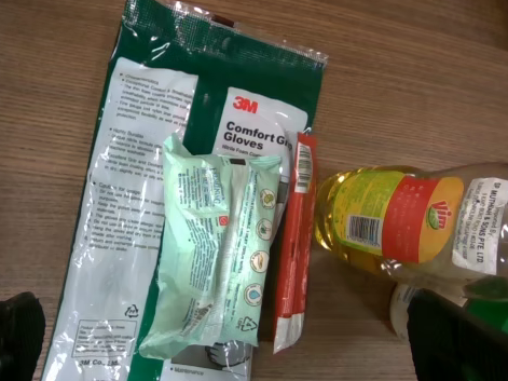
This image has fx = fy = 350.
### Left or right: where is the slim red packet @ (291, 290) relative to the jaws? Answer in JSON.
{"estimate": "right"}

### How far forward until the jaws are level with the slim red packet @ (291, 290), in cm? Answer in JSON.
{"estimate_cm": 10.7}

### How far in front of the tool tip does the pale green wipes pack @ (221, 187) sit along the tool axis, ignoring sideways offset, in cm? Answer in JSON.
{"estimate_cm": 10.4}

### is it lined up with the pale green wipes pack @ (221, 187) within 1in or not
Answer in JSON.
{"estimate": true}

